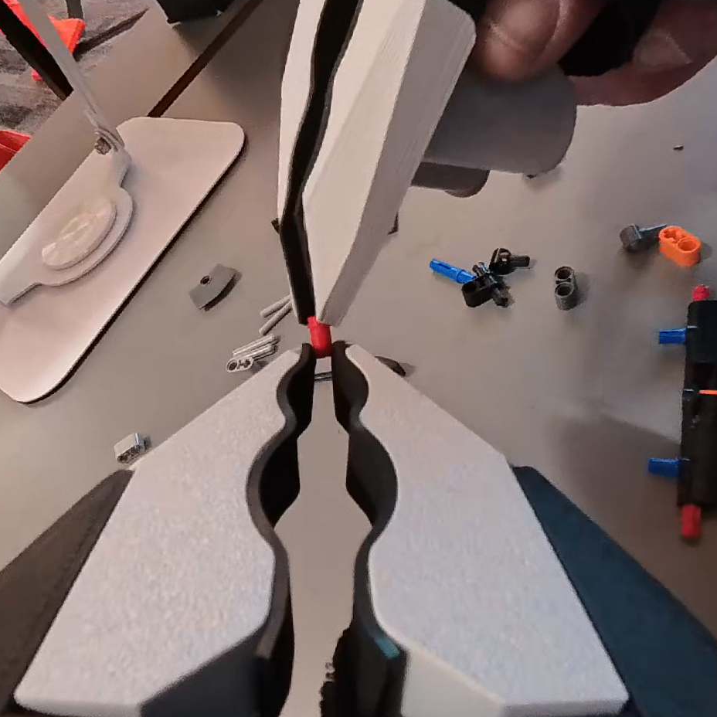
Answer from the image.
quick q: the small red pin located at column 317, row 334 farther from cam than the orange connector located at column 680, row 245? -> No.
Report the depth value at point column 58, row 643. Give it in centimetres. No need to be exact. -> Approximately 6 centimetres.
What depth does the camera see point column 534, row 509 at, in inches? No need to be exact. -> Approximately 3 inches.
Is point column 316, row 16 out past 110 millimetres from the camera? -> Yes.
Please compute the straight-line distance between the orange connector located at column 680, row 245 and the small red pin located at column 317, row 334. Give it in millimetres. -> Approximately 155 millimetres.
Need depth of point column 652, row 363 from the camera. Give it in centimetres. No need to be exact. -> Approximately 22 centimetres.
